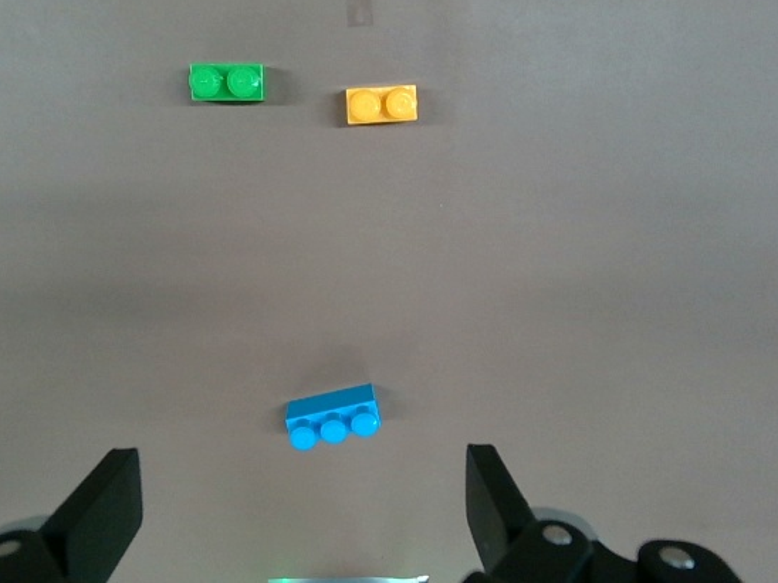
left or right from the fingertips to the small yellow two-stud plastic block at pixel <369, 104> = right
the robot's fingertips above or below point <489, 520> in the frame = above
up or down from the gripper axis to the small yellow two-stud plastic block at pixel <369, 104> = up
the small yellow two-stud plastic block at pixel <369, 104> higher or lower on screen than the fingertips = higher
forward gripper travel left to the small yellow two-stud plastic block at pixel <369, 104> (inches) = 13.2
